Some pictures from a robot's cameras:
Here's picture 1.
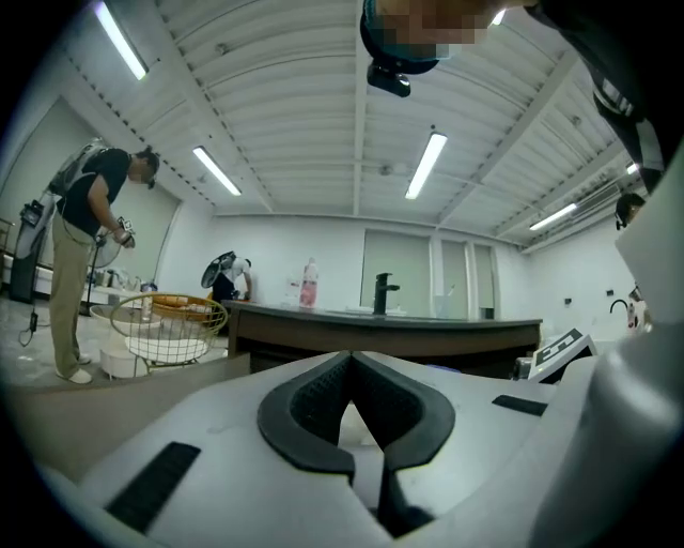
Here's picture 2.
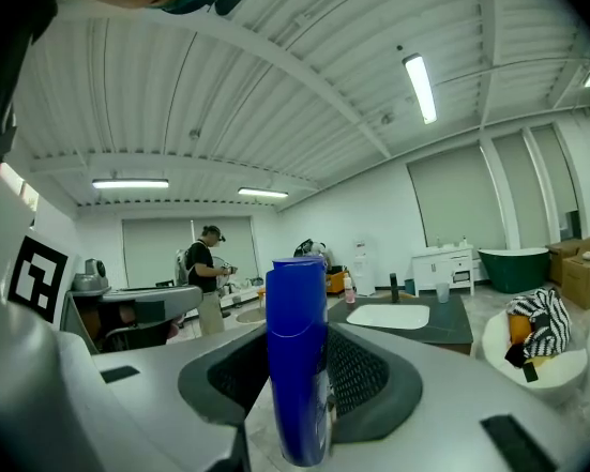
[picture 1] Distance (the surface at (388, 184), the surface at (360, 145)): 0.87 metres
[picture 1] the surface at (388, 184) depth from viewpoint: 2.48 metres
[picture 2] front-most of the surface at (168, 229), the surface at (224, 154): the surface at (224, 154)
